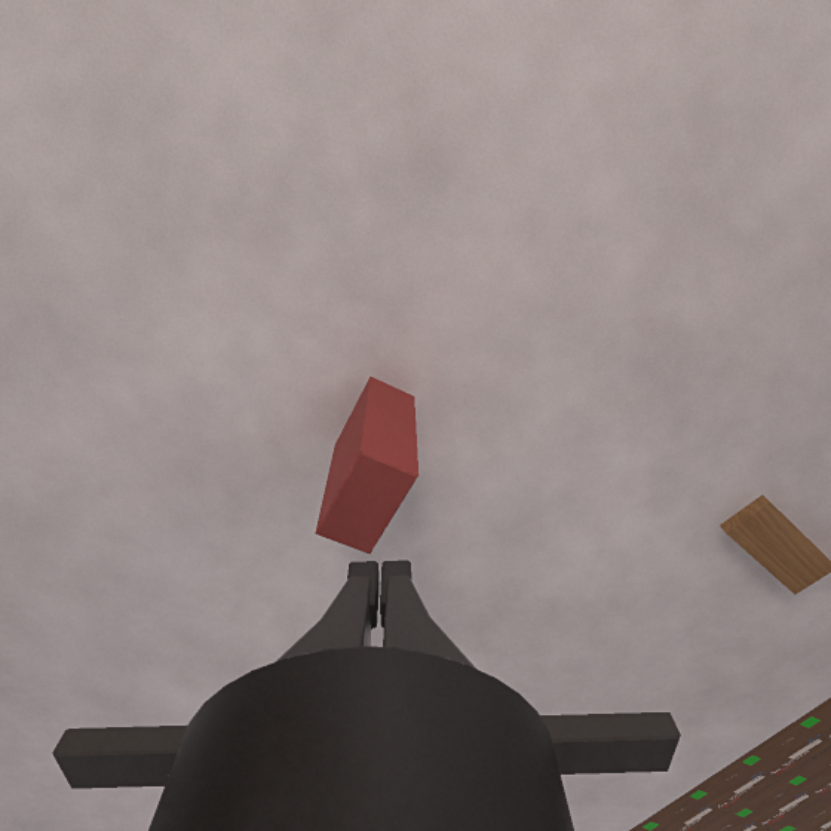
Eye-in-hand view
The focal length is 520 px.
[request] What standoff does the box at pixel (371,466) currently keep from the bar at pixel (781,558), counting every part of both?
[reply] 19.7 cm
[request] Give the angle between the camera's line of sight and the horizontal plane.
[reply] 63°
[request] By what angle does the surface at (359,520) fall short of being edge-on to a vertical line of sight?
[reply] 90°
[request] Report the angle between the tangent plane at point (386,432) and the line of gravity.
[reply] 0°
